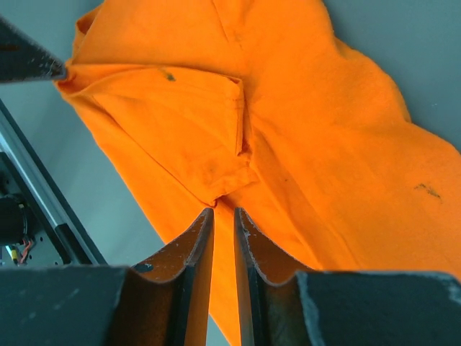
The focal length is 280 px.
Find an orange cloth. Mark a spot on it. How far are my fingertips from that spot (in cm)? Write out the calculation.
Where the fingertips would meet: at (223, 213), depth ~ 14.9 cm
Orange cloth: at (225, 104), depth ~ 21.1 cm
Forward = object depth - fingertip depth = 21.1 - 14.9 = 6.2 cm
Right of the fingertips ~ 0.0 cm
Down from the fingertips ~ -7.3 cm
Total distance = sqrt(forward**2 + right**2 + down**2) = sqrt(6.2**2 + 0.0**2 + (-7.3)**2) = 9.6 cm
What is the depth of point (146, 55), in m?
0.24
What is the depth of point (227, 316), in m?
0.24
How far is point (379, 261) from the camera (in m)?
0.18
